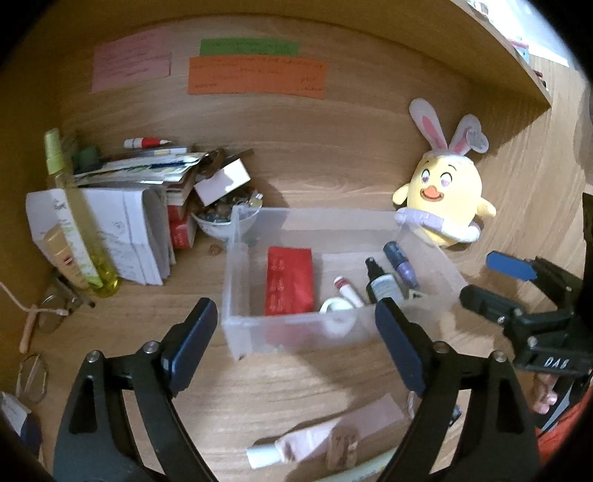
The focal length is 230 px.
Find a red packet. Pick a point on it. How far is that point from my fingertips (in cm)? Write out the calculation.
Where the fingertips would meet: pixel (296, 299), depth ~ 13.1 cm
Red packet: pixel (289, 287), depth ~ 25.7 cm
Forward = object depth - fingertip depth = 25.7 - 13.1 = 12.6 cm
Right of the fingertips ~ -0.8 cm
Down from the fingertips ~ 1.9 cm
Straight-line distance = sqrt(forward**2 + right**2 + down**2) = sqrt(12.6**2 + (-0.8)**2 + 1.9**2) = 12.8 cm
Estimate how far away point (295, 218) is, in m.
0.294
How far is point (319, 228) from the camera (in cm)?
31.1
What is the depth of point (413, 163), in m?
0.415
